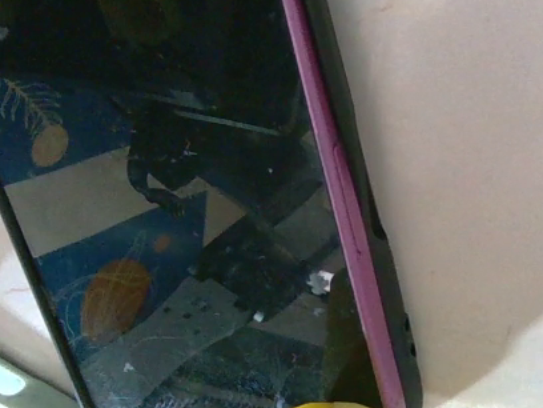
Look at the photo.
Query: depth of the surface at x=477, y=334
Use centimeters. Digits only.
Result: 8.1
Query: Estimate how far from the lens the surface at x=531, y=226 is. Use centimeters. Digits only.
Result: 7.4
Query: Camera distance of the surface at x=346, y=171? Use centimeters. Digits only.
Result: 7.7
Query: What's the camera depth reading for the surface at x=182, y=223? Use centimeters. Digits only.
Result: 9.1
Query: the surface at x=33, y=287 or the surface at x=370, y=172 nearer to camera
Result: surface at x=370, y=172
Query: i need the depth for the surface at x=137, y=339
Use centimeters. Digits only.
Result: 10.3
